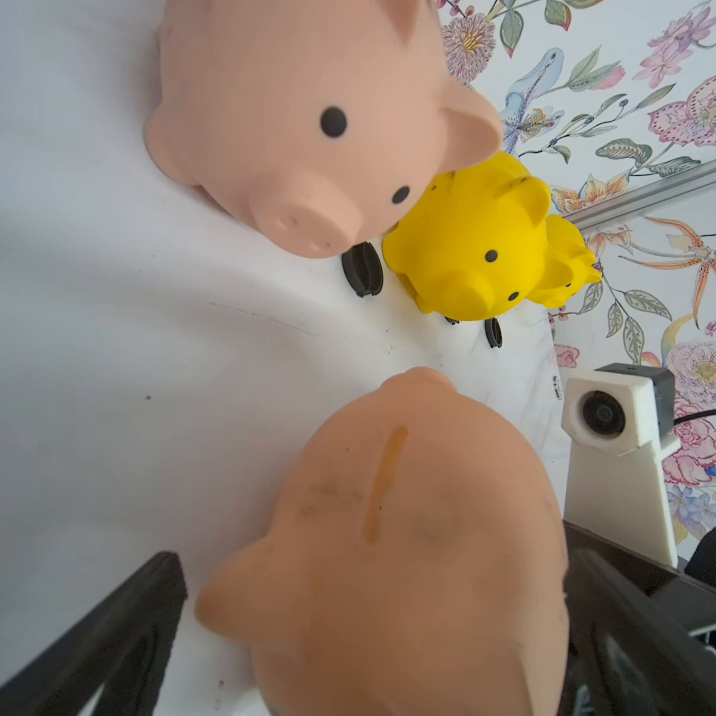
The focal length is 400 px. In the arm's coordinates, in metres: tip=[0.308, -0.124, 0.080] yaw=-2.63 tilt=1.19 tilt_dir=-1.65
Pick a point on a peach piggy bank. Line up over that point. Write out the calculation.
Peach piggy bank: at (315, 113)
Where the gripper would land: (345, 574)
Offset right in the image ≈ -0.036 m
Offset up in the image ≈ 0.106 m
Image right, in the arm's axes = (cos(yaw), sin(yaw)) = (cos(-2.63), sin(-2.63)) = (-0.872, -0.490)
Image up, in the arm's axes = (-sin(yaw), cos(yaw)) = (0.490, -0.872)
Move = offset right · image right + offset up · image up = -0.036 · (-0.872, -0.490) + 0.106 · (0.490, -0.872) = (0.083, -0.075) m
Goal = tip + move = (0.308, -0.124) + (0.083, -0.075) = (0.391, -0.199) m
Length of the move = √(0.083² + (-0.075)²) = 0.112 m
Lined up before the move (within 0.02 m)? 0.112 ≥ 0.02, so no
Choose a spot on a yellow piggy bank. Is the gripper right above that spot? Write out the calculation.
Yellow piggy bank: at (478, 252)
Where the gripper would land: (345, 574)
Offset right in the image ≈ 0.108 m
Offset up in the image ≈ 0.152 m
Image right, in the arm's axes = (cos(yaw), sin(yaw)) = (cos(-2.63), sin(-2.63)) = (-0.872, -0.490)
Image up, in the arm's axes = (-sin(yaw), cos(yaw)) = (0.490, -0.872)
Move = offset right · image right + offset up · image up = 0.108 · (-0.872, -0.490) + 0.152 · (0.490, -0.872) = (-0.020, -0.185) m
Goal = tip + move = (0.308, -0.124) + (-0.020, -0.185) = (0.288, -0.309) m
Length of the move = √((-0.020)² + (-0.185)²) = 0.186 m
Lined up (within 0.02 m)? 0.186 ≥ 0.02, so no
